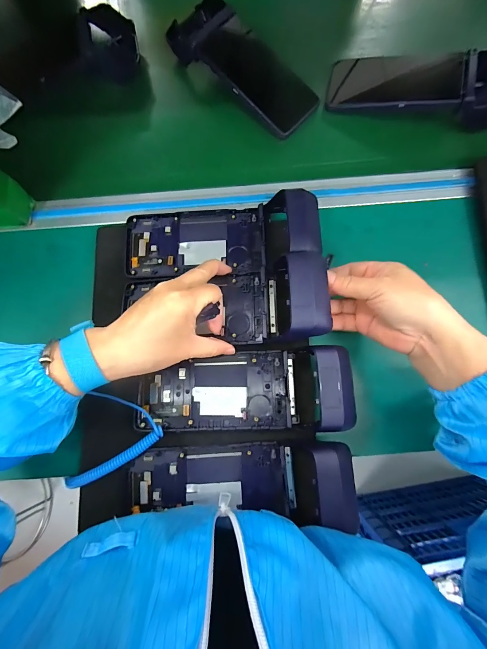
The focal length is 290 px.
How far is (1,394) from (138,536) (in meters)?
0.145

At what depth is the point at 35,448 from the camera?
8.31 inches

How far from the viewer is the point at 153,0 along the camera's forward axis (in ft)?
1.767

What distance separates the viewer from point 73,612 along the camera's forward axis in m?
0.178

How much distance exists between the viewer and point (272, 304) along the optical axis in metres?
0.312

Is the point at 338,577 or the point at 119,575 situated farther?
the point at 119,575

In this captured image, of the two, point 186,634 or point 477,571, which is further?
point 477,571

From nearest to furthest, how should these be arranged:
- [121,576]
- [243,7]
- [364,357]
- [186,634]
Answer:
[186,634]
[121,576]
[364,357]
[243,7]

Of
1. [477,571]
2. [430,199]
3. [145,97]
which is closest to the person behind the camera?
[477,571]

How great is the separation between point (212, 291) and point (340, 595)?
22.3cm

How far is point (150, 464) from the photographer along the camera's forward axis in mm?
305

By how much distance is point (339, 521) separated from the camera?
247 millimetres

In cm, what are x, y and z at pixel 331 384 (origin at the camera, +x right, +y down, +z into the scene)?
(8.1, 5.4, 26.8)

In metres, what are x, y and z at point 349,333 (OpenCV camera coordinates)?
(0.127, 0.010, 0.351)

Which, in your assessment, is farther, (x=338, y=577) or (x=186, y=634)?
(x=338, y=577)

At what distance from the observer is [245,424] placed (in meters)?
0.306

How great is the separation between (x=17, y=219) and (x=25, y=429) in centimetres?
29.7

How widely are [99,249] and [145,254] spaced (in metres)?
0.063

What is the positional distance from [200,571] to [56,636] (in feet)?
0.277

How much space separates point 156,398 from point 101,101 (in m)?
0.436

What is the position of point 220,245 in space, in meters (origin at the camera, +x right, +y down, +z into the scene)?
(-0.028, -0.094, 0.351)

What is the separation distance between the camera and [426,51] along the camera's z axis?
57.7cm

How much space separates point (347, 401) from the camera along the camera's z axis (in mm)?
270
